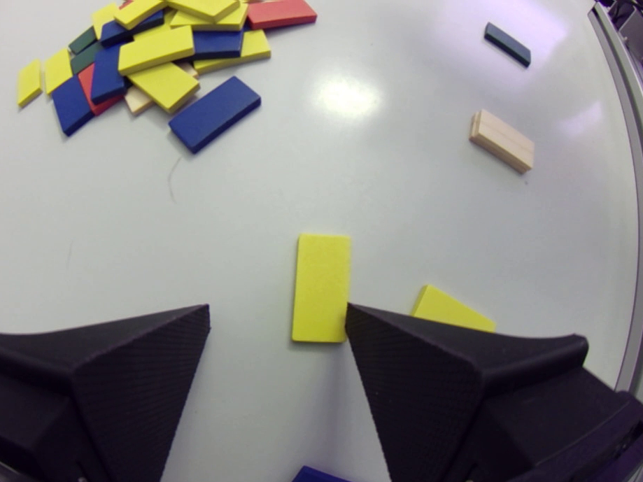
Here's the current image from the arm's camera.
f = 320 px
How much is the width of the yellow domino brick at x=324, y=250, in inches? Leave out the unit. 0.8
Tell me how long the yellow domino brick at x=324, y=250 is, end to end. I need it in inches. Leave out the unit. 1.7
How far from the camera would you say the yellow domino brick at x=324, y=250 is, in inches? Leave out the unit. 4.9
